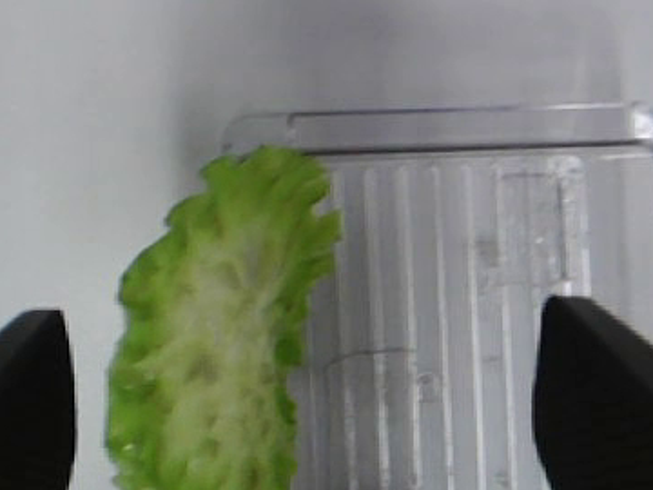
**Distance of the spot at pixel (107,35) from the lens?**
28.9cm

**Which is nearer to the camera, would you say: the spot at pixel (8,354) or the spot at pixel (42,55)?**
the spot at pixel (8,354)

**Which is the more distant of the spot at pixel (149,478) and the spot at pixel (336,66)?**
the spot at pixel (336,66)

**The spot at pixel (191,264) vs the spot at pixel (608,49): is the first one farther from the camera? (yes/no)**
no

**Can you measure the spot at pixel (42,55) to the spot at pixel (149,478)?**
14.8cm

